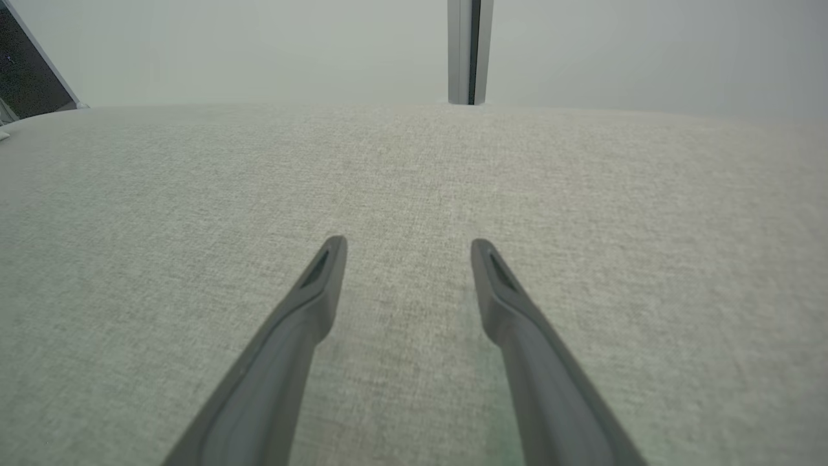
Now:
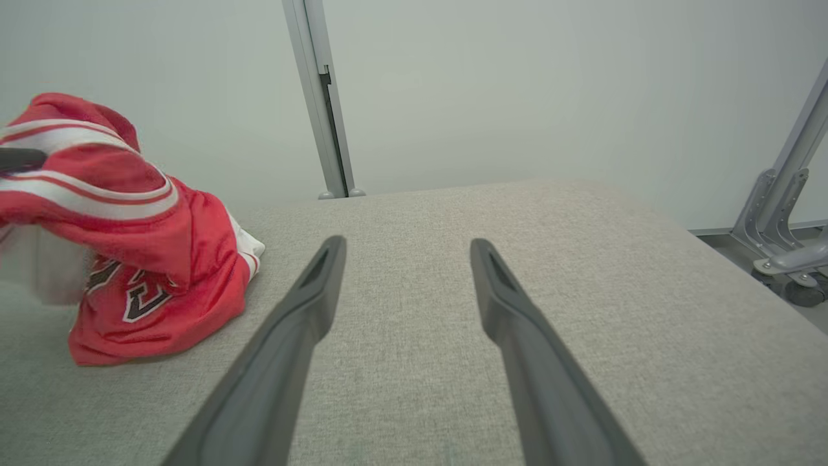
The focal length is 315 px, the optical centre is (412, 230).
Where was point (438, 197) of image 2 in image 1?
[684, 125]
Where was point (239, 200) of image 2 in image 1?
[340, 100]
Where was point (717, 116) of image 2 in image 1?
out of view
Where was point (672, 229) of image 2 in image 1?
out of view
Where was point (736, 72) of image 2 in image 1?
out of view
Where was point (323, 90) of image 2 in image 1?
out of view
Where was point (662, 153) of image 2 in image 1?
out of view
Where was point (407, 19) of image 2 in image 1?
out of view
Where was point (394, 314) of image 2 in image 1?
[730, 395]
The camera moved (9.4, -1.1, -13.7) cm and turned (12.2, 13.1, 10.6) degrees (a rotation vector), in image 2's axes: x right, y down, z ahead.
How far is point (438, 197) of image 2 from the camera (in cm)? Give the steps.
Match in image 1: (684, 125)
Lens distortion: too large to triangulate
Depth by eye ≈ 40.8 cm
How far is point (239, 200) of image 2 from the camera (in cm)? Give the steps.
Match in image 1: (340, 100)
Lens distortion: small
Corrected for the turn = (340, 100) rotated by (-12.2, -13.1, -10.6) degrees = (248, 187)
Parallax in y = 187 − 200 = -13 px
Pixels from centre = 187 − 230 = -43 px
Depth = (focal length × move down − pixels from centre × move ahead) / parallax = (315 × (-1.1) − (-43) × (-13.7)) / (-13) = (-346.5 − 589.1) / (-13) = -935.6 / (-13) = 72.0 cm
